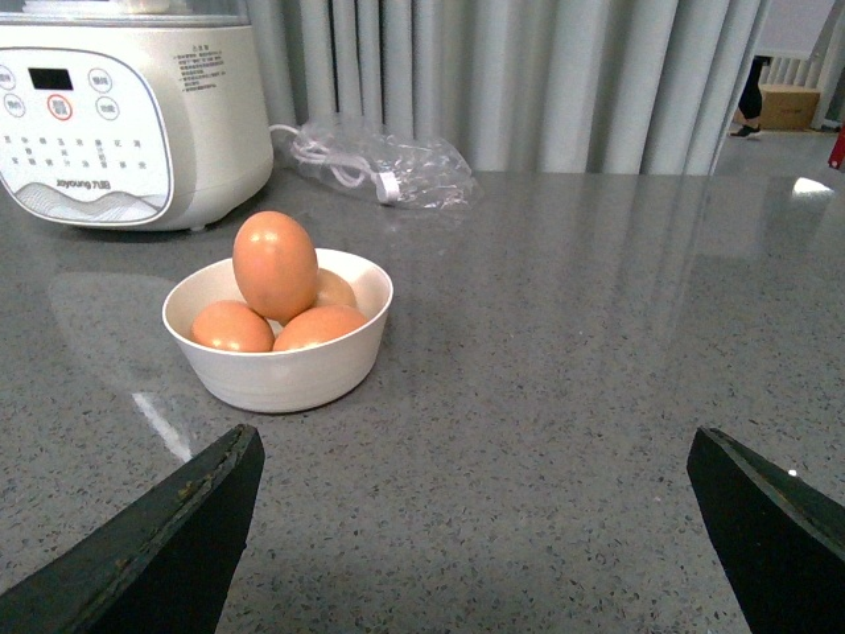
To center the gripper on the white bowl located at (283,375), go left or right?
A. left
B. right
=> A. left
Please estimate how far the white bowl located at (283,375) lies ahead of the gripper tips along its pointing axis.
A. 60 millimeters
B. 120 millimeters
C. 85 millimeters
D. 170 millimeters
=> B. 120 millimeters
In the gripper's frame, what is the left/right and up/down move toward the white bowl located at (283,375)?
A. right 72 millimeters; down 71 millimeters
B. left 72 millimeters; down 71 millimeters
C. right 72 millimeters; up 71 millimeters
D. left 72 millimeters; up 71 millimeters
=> B. left 72 millimeters; down 71 millimeters
